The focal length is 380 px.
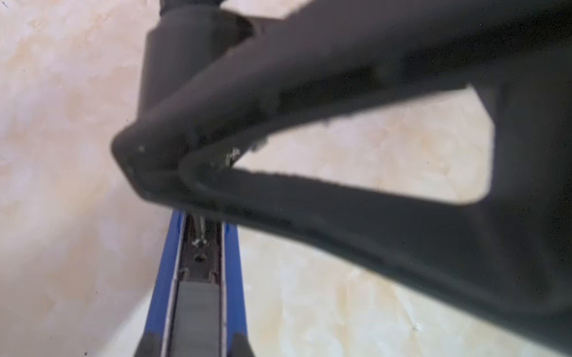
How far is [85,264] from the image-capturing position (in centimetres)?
18.5

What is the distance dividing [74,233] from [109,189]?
1.16 inches

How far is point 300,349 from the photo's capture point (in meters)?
0.211

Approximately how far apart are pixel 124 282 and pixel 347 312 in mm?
121

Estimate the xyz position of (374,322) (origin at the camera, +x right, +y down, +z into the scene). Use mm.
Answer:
(43, 71, 231)

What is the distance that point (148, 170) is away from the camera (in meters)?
0.064

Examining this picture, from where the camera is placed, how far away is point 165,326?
0.093 m

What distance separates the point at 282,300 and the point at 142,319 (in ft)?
0.246

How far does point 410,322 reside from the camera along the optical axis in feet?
0.782

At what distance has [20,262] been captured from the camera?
0.568ft

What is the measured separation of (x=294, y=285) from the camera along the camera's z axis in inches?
8.74

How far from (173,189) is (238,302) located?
1.96 inches

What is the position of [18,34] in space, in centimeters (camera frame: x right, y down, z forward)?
(-18.1, -9.2, 21.7)

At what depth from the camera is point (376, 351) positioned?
22.5 cm

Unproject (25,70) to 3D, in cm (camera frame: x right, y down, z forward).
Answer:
(-16.8, -6.5, 21.0)

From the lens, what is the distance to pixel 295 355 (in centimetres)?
20.9
